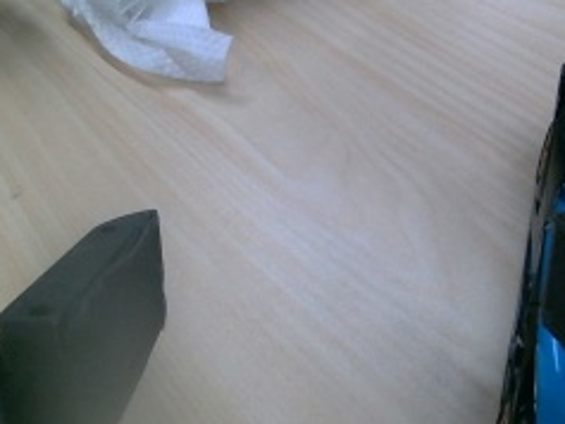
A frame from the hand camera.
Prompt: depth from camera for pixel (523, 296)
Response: Approximately 14.2 cm.

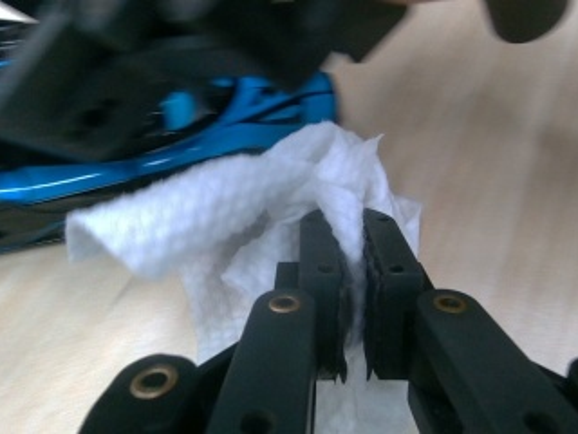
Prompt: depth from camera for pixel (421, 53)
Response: Approximately 16.0 cm.

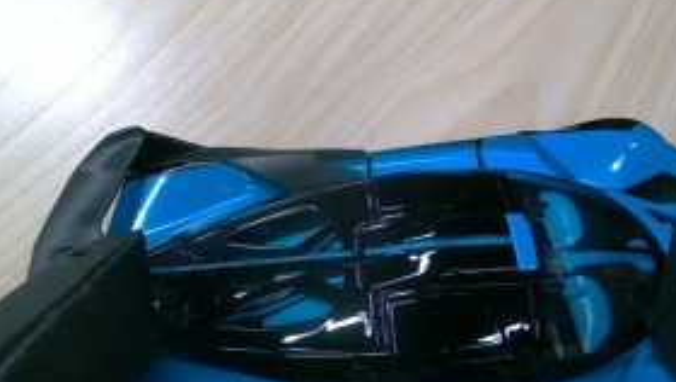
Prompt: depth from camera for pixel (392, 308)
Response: Approximately 8.4 cm.

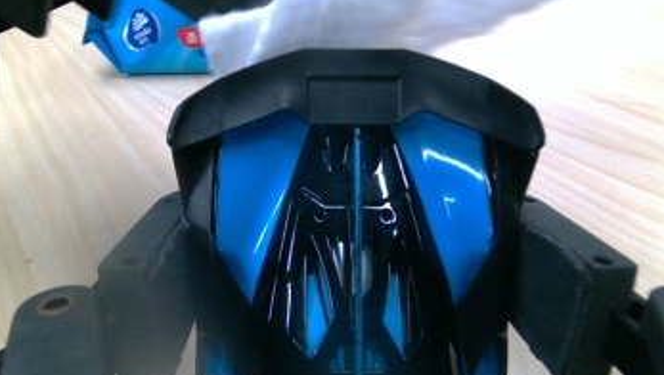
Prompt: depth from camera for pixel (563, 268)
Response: Approximately 6.9 cm.

